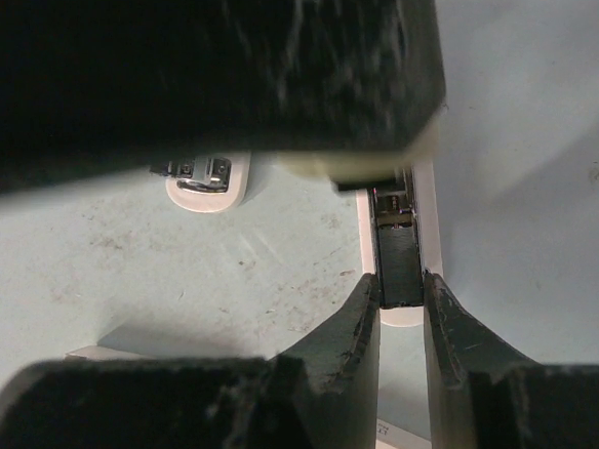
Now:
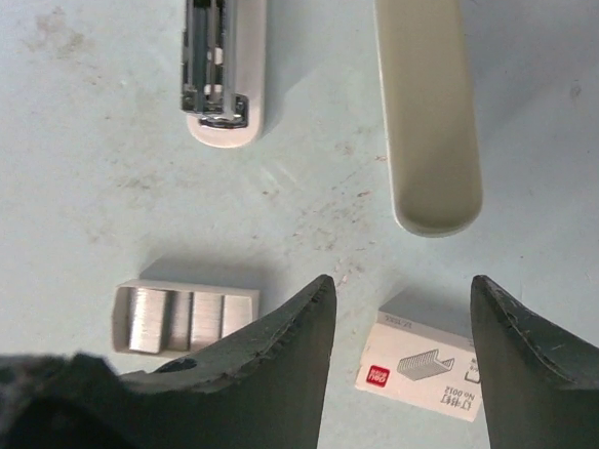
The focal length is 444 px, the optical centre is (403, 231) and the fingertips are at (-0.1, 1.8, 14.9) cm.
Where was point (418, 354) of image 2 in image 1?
out of view
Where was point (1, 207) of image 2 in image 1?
out of view
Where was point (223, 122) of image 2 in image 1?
[202, 186]
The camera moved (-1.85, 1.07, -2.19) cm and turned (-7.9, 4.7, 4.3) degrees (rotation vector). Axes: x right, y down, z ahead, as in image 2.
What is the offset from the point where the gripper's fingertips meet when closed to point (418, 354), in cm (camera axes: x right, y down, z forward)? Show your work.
Same point in image 1: out of view, so can't triangulate
Estimated depth: about 18.5 cm
Right of the camera = (x - centre x) * depth / focal length = (418 - 403) * 18.5 / 444 = 0.6 cm
Down from the camera = (y - centre y) * depth / focal length = (354 - 231) * 18.5 / 444 = 5.1 cm
Offset = (right, down, depth) - fingertips = (0.6, 5.1, 18.5) - (-0.1, 1.8, 14.9) = (0.7, 3.3, 3.6) cm
Between the fingers? no
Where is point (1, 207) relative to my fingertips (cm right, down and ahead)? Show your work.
Same point in image 1: out of view, so can't triangulate
Estimated depth: about 18.5 cm
Right of the camera: about -17.0 cm
Down from the camera: about -1.0 cm
Offset = (right, down, depth) - fingertips = (-17.0, -1.0, 18.5) - (-0.1, 1.8, 14.9) = (-16.9, -2.8, 3.6) cm
Between the fingers? no
